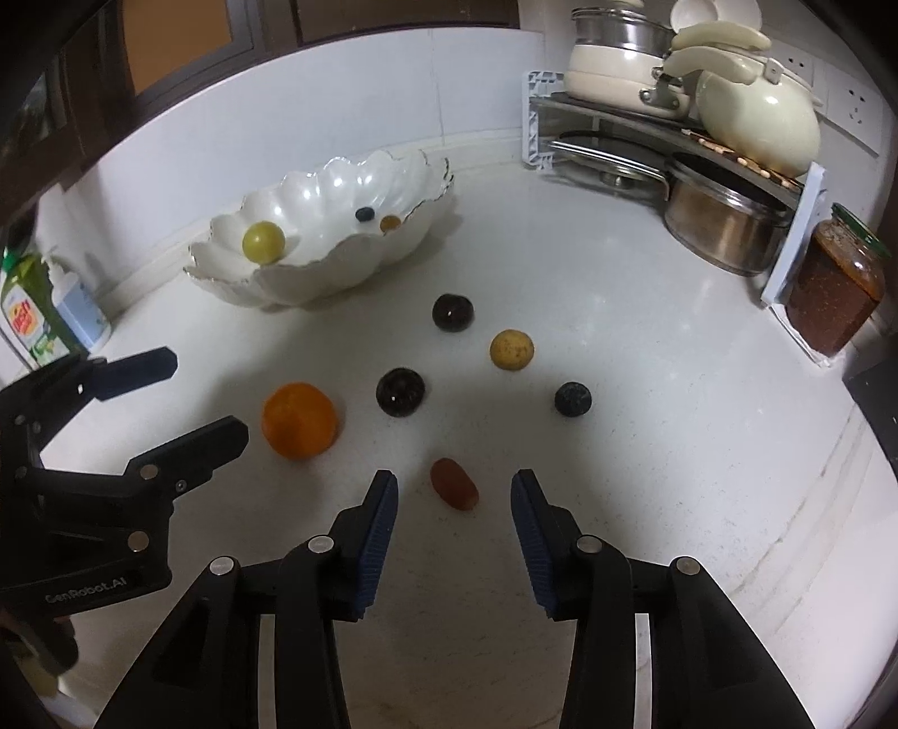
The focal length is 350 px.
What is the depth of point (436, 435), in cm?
19.6
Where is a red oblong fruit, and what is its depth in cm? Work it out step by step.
Position in the image: (453, 484)
Edge pixels: (439, 497), (467, 474)
Apparent size = sqrt((467 - 439)**2 + (497 - 474)**2) = 36 px
Actual size ~ 1.8 cm
Depth = focal length * actual size / apparent size = 350 * 1.8 / 36 = 17.5 cm
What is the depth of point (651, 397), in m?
0.198
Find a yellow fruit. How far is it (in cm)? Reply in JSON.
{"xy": [510, 349], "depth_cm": 20.6}
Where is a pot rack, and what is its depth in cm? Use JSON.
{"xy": [673, 129], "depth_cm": 24.0}
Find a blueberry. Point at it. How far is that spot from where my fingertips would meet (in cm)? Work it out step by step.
Where the fingertips would meet: pixel (456, 480), depth ~ 12.9 cm
Blueberry: pixel (572, 400), depth ~ 18.7 cm
Ahead = object depth - fingertip depth = 18.7 - 12.9 = 5.8 cm
Right of the fingertips ~ 6.6 cm
Down from the fingertips ~ -2.8 cm
Distance = sqrt(ahead**2 + right**2 + down**2) = sqrt(5.8**2 + 6.6**2 + (-2.8)**2) = 9.2 cm
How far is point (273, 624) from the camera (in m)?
0.132
